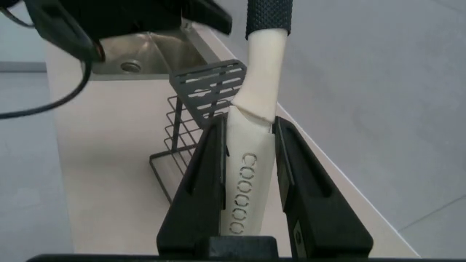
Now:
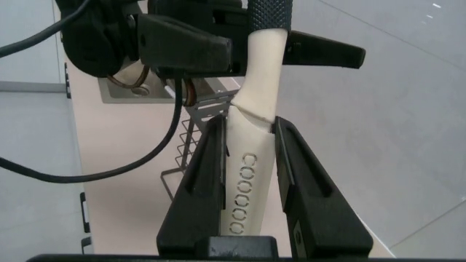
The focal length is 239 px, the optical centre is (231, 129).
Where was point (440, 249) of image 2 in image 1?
[455, 234]
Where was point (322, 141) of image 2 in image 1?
[326, 118]
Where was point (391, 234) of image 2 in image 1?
[400, 217]
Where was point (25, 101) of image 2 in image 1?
[13, 82]
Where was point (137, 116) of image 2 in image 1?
[124, 95]
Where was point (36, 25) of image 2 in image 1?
out of view
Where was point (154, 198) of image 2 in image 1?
[142, 185]
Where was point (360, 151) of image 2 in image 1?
[369, 129]
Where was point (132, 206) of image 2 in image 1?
[116, 194]
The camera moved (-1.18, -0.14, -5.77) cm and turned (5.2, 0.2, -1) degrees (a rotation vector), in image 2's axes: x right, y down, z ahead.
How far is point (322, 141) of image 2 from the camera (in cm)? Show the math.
In image 1: (326, 118)
Lens distortion: small
Without the rotation = (326, 118) rotated by (-5.2, -0.2, 1) degrees = (325, 141)
Disparity in x = 325 - 322 = 3 px, too small to triangulate
Depth by eye ≈ 71.1 cm
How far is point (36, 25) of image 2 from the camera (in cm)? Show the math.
In image 1: out of view, so can't triangulate
Depth by eye ≈ 138.4 cm
